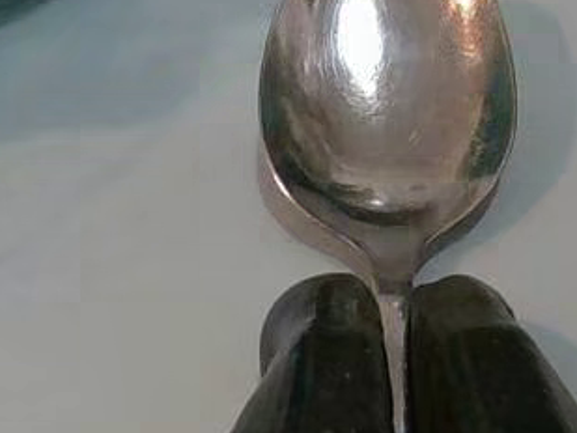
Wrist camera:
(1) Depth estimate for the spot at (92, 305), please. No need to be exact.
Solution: 0.12 m.
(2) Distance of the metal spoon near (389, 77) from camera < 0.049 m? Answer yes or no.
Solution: No.
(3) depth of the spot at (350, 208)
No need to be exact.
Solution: 0.12 m.
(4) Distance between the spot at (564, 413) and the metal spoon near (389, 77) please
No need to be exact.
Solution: 0.07 m.
